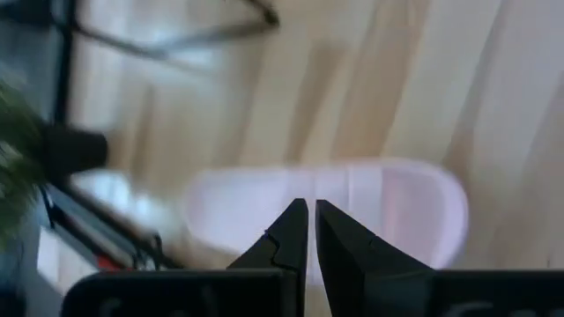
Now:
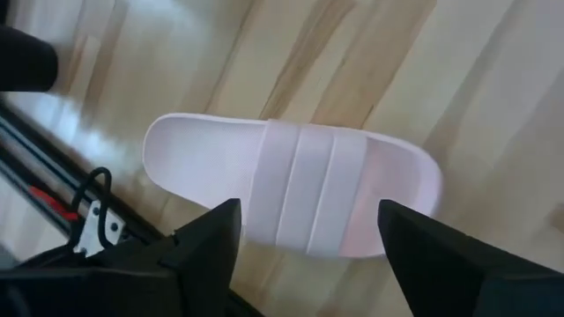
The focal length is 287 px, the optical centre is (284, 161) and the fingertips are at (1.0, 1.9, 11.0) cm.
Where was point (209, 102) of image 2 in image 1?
[237, 154]
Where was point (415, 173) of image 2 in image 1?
[438, 197]
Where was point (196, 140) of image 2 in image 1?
[229, 192]
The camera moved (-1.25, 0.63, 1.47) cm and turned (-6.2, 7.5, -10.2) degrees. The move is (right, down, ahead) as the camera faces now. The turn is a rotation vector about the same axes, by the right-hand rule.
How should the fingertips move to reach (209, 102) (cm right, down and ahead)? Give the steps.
In image 1: (237, 154)
Lens distortion: small
Without the rotation = (237, 154) rotated by (6.2, -7.5, 10.2) degrees = (202, 110)
Disparity in y = 110 − 102 = 8 px, too small to triangulate
Estimated depth ≈ 27.9 cm
Right of the camera = (x − centre x) × depth ÷ focal length = (209 − 284) × 27.9 ÷ 287 = -7.3 cm
Down from the camera = (y − centre y) × depth ÷ focal length = (102 − 161) × 27.9 ÷ 287 = -5.7 cm
Offset = (right, down, depth) − fingertips = (-7.3, -5.7, 27.9) − (1.0, 1.9, 11.0) = (-8.3, -7.6, 16.9) cm
Would the fingertips close on that exact spot? no
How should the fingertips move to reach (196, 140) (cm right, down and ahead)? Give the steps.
In image 1: (229, 192)
Lens distortion: small
Without the rotation = (229, 192) rotated by (6.2, -7.5, 10.2) degrees = (187, 148)
Disparity in x = 187 − 196 = -9 px, too small to triangulate
Estimated depth ≈ 27.1 cm
Right of the camera = (x − centre x) × depth ÷ focal length = (196 − 284) × 27.1 ÷ 287 = -8.3 cm
Down from the camera = (y − centre y) × depth ÷ focal length = (140 − 161) × 27.1 ÷ 287 = -2.0 cm
Offset = (right, down, depth) − fingertips = (-8.3, -2.0, 27.1) − (1.0, 1.9, 11.0) = (-9.3, -3.9, 16.1) cm
Would the fingertips close on that exact spot? no
